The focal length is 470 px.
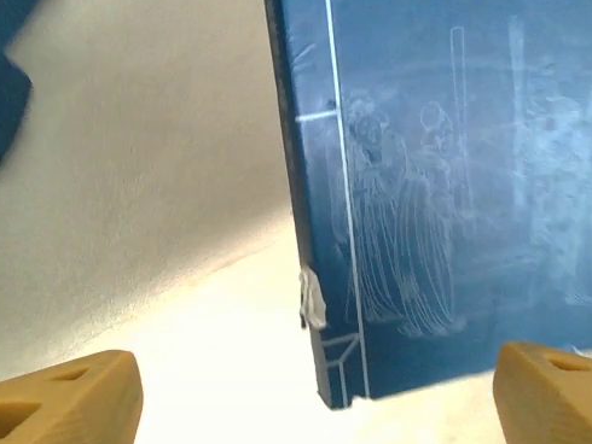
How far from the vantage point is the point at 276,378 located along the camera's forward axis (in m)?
0.178

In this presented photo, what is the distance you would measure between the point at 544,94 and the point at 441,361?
58mm

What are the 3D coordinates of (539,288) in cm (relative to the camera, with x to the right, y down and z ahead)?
(5.2, 1.4, 10.0)

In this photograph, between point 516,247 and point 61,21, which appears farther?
point 61,21

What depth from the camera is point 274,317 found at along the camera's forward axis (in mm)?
181

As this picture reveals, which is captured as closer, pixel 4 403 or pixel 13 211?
pixel 4 403

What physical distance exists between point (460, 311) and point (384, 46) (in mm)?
56

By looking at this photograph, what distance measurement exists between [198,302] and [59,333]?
0.143ft

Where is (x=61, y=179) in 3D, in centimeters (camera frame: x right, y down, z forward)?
(-7.4, -1.4, 14.9)

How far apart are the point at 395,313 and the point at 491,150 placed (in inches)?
1.48

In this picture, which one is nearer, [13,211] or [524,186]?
[524,186]

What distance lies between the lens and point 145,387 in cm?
15.4

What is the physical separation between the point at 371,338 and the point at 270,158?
10.9 cm

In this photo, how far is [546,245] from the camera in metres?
0.097

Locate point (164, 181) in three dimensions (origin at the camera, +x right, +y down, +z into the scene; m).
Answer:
(-0.046, -0.014, 0.166)

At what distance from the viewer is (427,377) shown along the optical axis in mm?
100

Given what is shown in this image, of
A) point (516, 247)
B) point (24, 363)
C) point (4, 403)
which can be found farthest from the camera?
point (24, 363)

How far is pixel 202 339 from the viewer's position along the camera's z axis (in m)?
0.166

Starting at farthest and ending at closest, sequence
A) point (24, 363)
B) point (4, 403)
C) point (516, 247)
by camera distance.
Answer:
point (24, 363) → point (516, 247) → point (4, 403)

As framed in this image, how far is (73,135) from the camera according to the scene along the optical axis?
152 mm

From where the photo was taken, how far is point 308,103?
0.083 meters

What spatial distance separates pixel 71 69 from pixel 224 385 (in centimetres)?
11.9

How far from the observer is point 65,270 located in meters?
0.146
